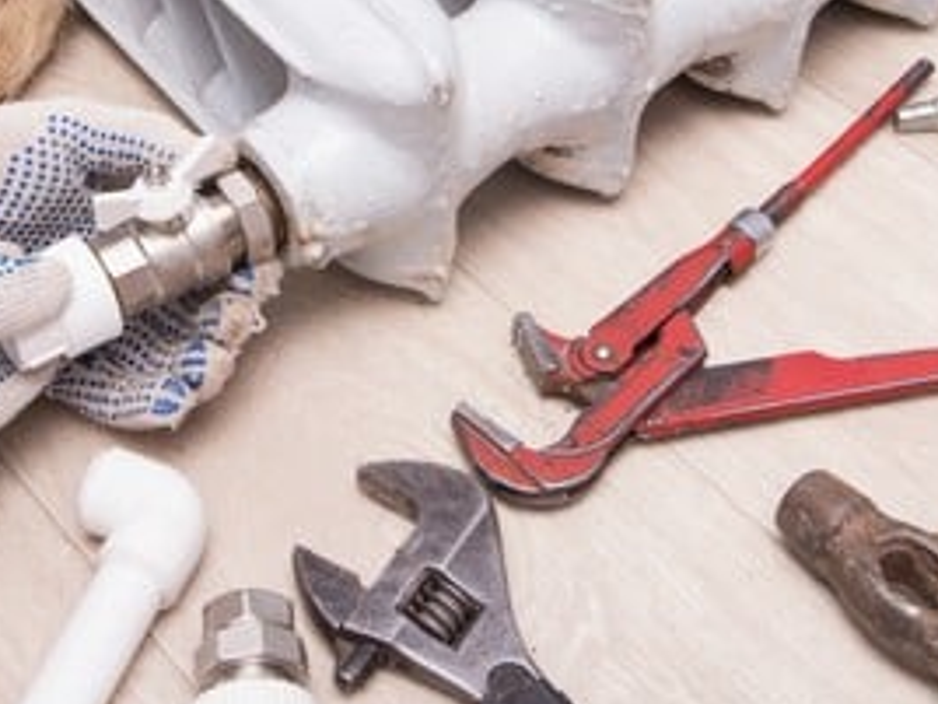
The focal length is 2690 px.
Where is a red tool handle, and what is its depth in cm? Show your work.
Pixel: (719, 253)
Edges: (558, 383), (932, 68)
Span in pixels = sqrt((932 - 558)^2 + (383 - 68)^2) = 489 px
Real span: about 19.8 cm
Depth = focal length * real span / span in pixels = 2690 * 19.8 / 489 = 108.9 cm
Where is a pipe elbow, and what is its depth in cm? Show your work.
Pixel: (145, 520)
Edges: (99, 457), (187, 583)
Span in pixels = sqrt((187 - 99)^2 + (583 - 457)^2) = 154 px
Real span: about 5.8 cm
Depth = focal length * real span / span in pixels = 2690 * 5.8 / 154 = 101.3 cm
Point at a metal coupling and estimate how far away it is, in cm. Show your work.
Pixel: (190, 243)
Edges: (110, 278), (274, 201)
Span in pixels = sqrt((274 - 110)^2 + (278 - 201)^2) = 181 px
Real span: about 7.0 cm
Depth = focal length * real span / span in pixels = 2690 * 7.0 / 181 = 104.0 cm
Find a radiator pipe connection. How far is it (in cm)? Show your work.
Pixel: (159, 246)
Edges: (8, 355), (257, 173)
Span in pixels = sqrt((257 - 8)^2 + (355 - 173)^2) = 308 px
Real span: about 11.8 cm
Depth = focal length * real span / span in pixels = 2690 * 11.8 / 308 = 103.1 cm
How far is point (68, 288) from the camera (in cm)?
101.6
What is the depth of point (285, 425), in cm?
108.0
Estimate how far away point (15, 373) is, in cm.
103.5
